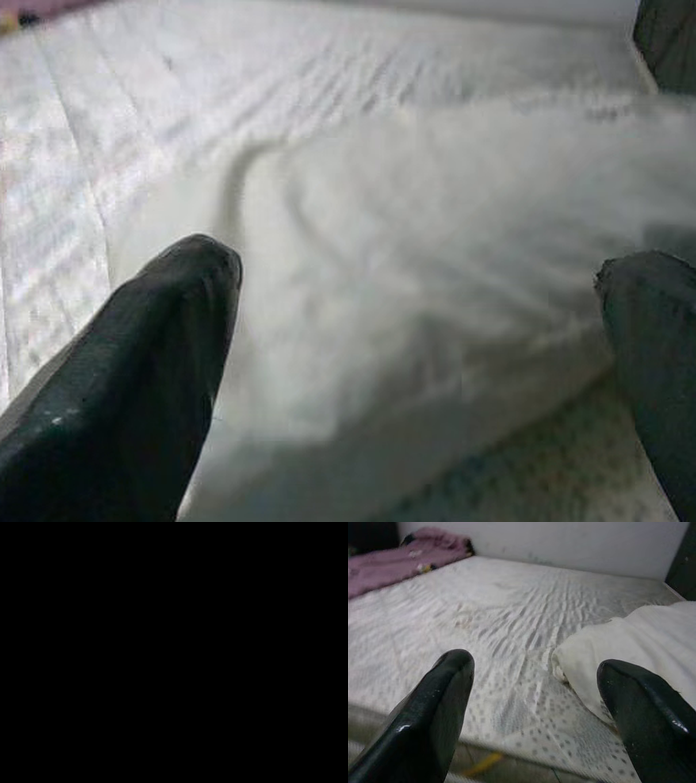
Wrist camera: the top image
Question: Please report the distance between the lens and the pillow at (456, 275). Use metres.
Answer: roughly 0.315 m

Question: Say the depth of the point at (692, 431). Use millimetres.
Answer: roughly 74 mm

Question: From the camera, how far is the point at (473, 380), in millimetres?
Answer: roughly 295 mm

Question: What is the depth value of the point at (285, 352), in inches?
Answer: roughly 10.6 in

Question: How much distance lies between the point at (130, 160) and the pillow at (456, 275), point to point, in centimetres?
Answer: roughly 55.0 cm

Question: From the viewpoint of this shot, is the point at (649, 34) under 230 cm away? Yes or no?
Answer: yes

